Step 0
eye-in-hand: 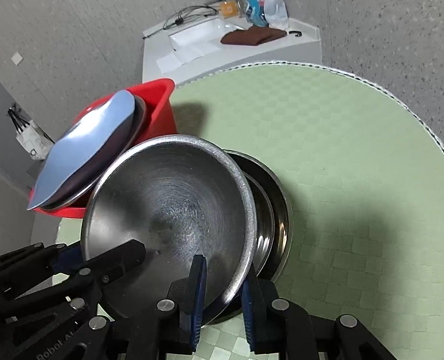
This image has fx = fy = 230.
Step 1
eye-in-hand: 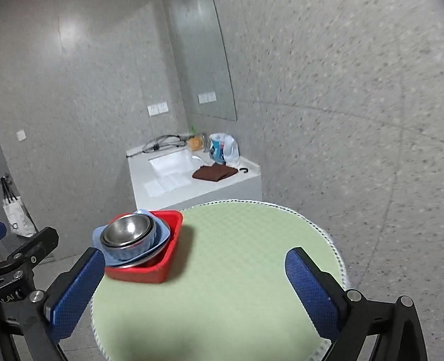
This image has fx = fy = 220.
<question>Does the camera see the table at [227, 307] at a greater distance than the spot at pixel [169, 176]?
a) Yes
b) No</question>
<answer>b</answer>
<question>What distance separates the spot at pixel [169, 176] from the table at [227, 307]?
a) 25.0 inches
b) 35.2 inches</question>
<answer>b</answer>
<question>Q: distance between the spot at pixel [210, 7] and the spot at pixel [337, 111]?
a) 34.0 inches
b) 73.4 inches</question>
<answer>a</answer>
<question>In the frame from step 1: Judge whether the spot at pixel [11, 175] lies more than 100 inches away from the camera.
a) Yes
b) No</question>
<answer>b</answer>
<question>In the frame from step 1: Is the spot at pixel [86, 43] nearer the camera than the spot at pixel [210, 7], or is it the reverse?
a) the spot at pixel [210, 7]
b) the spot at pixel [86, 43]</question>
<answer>a</answer>
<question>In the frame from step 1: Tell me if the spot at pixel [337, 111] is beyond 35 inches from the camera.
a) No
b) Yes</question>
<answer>a</answer>
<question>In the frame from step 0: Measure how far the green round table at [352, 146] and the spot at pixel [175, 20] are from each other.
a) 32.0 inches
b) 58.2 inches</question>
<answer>b</answer>
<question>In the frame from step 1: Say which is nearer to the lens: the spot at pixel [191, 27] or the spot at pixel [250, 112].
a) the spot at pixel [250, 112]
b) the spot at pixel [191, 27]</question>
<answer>a</answer>
